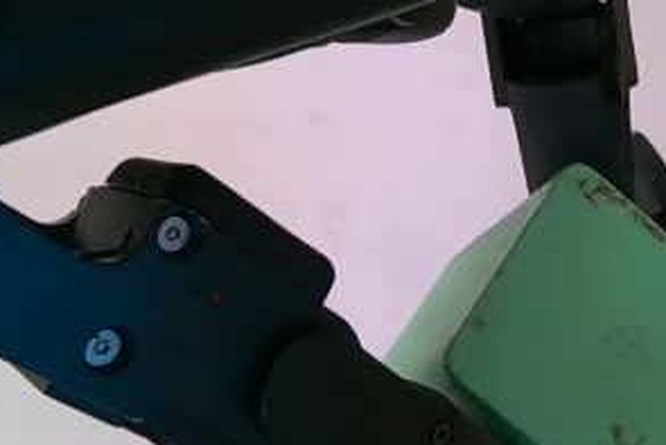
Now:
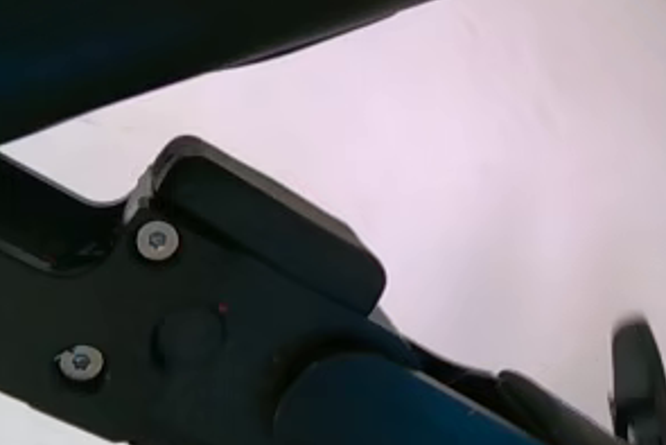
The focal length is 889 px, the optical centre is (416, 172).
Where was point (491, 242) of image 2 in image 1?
[474, 97]
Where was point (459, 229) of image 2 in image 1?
[432, 97]
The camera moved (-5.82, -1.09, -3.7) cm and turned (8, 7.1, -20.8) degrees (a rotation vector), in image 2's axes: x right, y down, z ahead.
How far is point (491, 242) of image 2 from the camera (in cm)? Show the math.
Same point in image 1: (474, 97)
Lens distortion: small
Without the rotation = (474, 97) rotated by (-8, -7.1, 20.8) degrees = (366, 224)
Shift in x = 366 - 491 = -125 px
Pixels from centre = 366 - 416 = -50 px
Depth = (focal length · move right - pixels from centre · move ahead) / shift = (889 · (-5.82) - (-50) · (-3.7)) / (-125) = (-5173.98 - 185) / (-125) = -5358.98 / (-125) = 42.9 cm
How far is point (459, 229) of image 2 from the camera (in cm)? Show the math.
Same point in image 1: (432, 97)
Lens distortion: small
Without the rotation = (432, 97) rotated by (-8, -7.1, 20.8) degrees = (327, 209)
Shift in x = 327 - 459 = -132 px
Pixels from centre = 327 - 416 = -89 px
Depth = (focal length · move right - pixels from centre · move ahead) / shift = (889 · (-5.82) - (-89) · (-3.7)) / (-132) = (-5173.98 - 329.3) / (-132) = -5503.28 / (-132) = 41.7 cm
